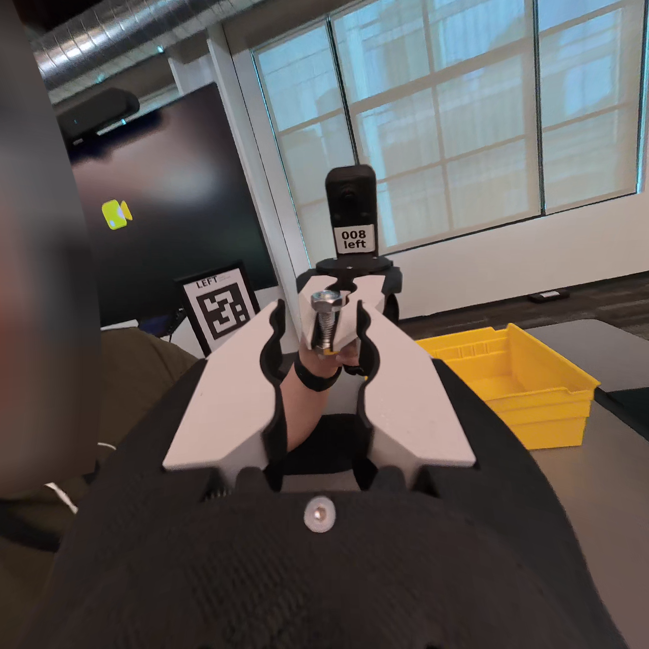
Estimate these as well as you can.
how far apart point (48, 545) and point (283, 27)
[centimeters] Use a full sentence.
=> Point (283, 27) lies at a distance from point (48, 545) of about 344 cm.
Is point (342, 89) farther from the camera than point (238, 239), or is it the other way around? Use a full sentence.
=> Ranking point (342, 89) and point (238, 239) by depth, the farther comes out as point (342, 89).
For this image, determine the depth of point (345, 14). [centimeters] Use a full sentence.
=> The depth of point (345, 14) is 229 cm.
